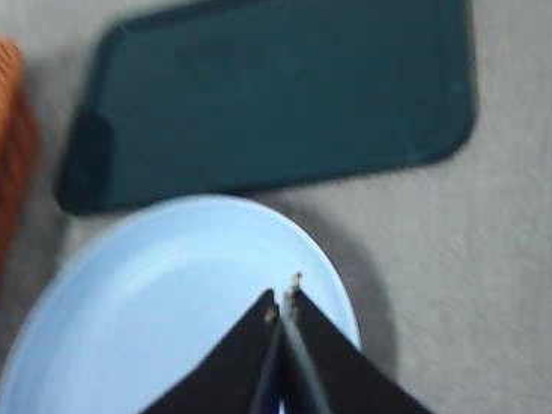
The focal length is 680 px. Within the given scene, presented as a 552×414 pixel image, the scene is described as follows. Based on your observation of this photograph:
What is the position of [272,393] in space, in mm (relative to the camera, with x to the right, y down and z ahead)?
(0, 29, 107)

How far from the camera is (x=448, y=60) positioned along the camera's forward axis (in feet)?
1.146

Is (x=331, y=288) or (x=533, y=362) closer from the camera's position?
(x=533, y=362)

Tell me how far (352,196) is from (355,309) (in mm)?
60

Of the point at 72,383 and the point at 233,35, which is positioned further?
the point at 233,35

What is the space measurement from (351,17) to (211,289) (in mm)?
176

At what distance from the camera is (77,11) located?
0.522 meters

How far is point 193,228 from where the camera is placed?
0.367 metres

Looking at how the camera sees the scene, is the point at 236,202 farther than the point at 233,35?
No

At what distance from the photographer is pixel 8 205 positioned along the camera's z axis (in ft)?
1.423

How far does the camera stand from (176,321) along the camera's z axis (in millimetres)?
365

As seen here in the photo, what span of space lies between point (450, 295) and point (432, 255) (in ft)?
0.070

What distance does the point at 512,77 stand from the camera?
33.8cm

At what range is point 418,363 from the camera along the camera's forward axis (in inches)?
11.87

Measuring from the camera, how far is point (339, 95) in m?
0.372

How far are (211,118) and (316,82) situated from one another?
68mm

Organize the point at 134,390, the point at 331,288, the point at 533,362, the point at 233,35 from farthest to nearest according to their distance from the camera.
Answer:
1. the point at 233,35
2. the point at 134,390
3. the point at 331,288
4. the point at 533,362

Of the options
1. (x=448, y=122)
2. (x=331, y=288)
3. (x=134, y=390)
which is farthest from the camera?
(x=134, y=390)

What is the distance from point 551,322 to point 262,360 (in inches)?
8.65

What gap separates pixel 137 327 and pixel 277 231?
100 mm

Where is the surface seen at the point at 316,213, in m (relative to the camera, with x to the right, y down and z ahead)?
(0.021, 0.003, 0.356)

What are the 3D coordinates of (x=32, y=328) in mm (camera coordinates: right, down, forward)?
(-132, 66, 373)

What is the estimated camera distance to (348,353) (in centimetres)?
10.2
